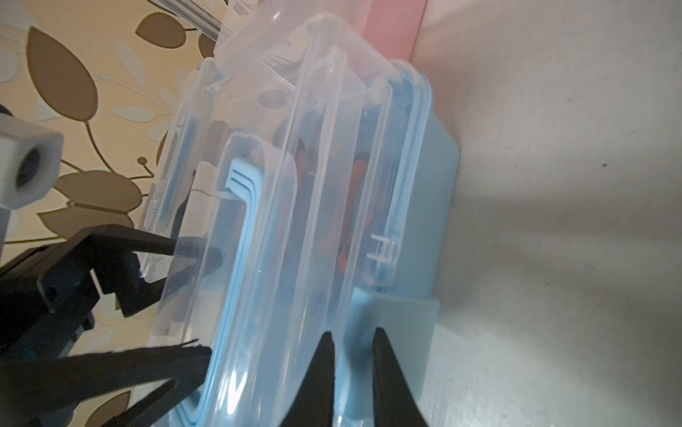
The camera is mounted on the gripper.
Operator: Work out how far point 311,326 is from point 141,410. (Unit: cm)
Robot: 10.5 centimeters
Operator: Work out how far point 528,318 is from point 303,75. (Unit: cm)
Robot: 15.8 centimeters
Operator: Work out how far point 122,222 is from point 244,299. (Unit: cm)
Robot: 66.8 centimeters
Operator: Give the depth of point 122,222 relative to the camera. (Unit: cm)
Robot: 56.3 centimeters
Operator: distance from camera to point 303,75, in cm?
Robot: 9.8 centimeters
